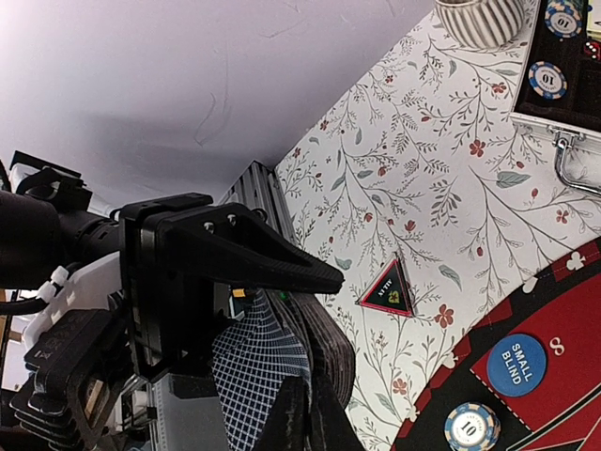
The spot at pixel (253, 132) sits 0.552 metres from the camera.
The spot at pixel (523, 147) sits 0.239 metres from the camera.
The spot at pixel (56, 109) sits 0.404 metres from the camera.
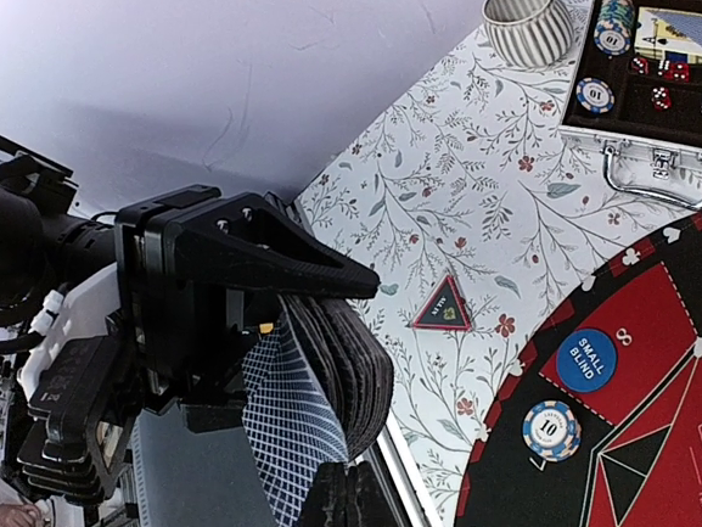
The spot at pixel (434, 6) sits 0.524 metres from the camera.
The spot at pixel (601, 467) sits 0.238 metres from the camera.
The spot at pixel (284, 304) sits 0.149 metres from the camera.
